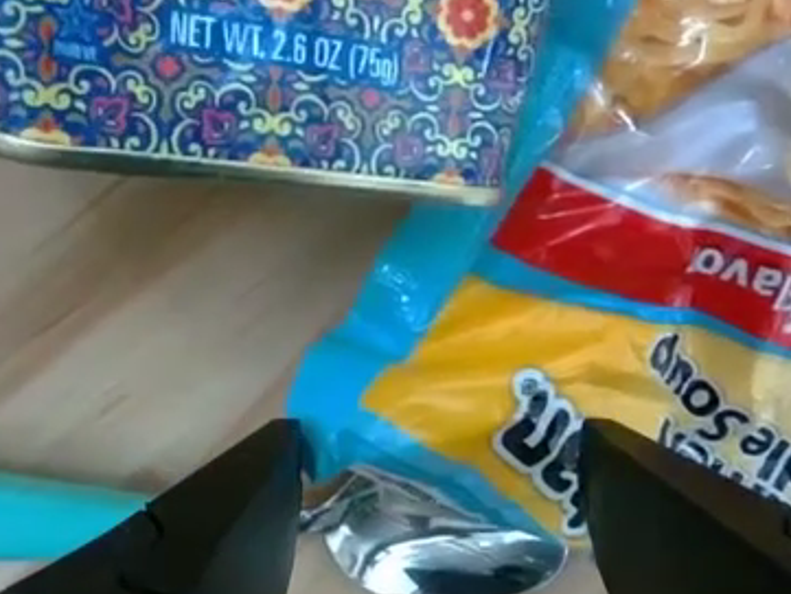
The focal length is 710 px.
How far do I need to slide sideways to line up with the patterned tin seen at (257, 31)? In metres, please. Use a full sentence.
Seen from the wrist camera, the patterned tin seen at (257, 31) is offset from the fingertips by 0.023m to the left.
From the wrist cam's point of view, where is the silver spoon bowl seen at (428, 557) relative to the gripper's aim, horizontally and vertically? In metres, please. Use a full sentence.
You point straight at the silver spoon bowl seen at (428, 557) after moving 0.000m to the left and 0.041m down.
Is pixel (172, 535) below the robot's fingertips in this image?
Yes.
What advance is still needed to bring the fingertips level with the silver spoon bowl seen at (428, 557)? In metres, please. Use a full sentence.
Moving straight along its axis, the tool tip reaches the level of the silver spoon bowl seen at (428, 557) after 0.026m.
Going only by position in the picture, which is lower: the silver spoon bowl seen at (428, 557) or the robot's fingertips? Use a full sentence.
The silver spoon bowl seen at (428, 557) is lower in the picture.
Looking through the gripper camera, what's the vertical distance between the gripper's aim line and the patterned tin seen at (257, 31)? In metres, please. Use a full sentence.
To bring the jaws onto the patterned tin seen at (257, 31) vertically in the wrist view, the gripper should travel 0.059m up.
